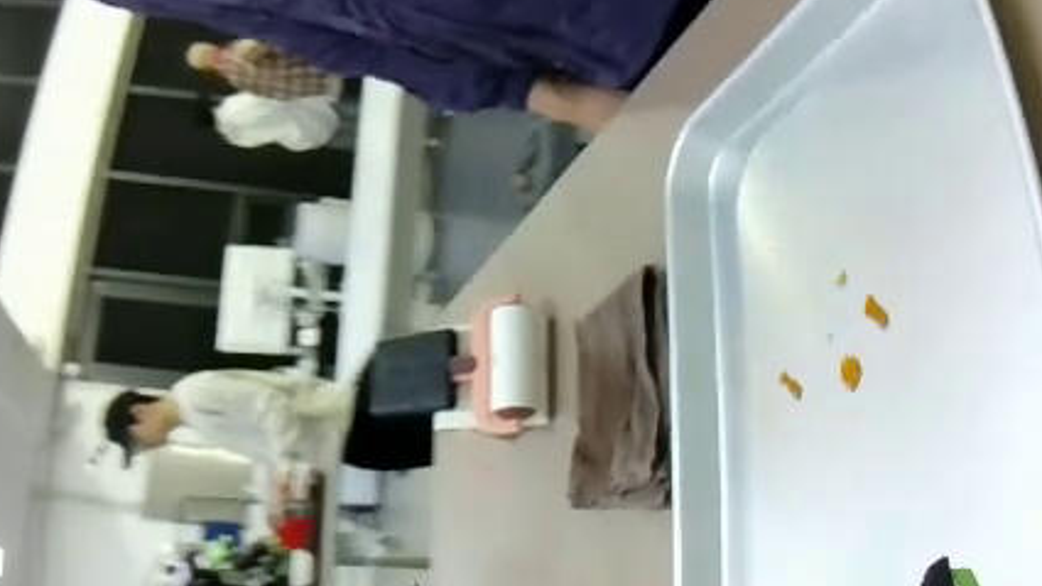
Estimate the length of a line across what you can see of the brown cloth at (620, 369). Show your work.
Real span ~ 16.9 cm
Edge pixels: (620, 285), (620, 506)
Apparent span = 506 - 285 = 221 px
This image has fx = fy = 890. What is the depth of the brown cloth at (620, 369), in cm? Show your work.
Depth = focal length * real span / apparent span = 890 * 16.9 / 221 = 68.1 cm
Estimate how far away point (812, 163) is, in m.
0.473
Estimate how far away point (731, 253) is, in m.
0.552
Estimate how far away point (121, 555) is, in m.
5.691
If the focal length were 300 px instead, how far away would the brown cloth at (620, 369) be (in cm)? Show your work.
Depth = focal length * real span / apparent span = 300 * 16.9 / 221 = 22.9 cm
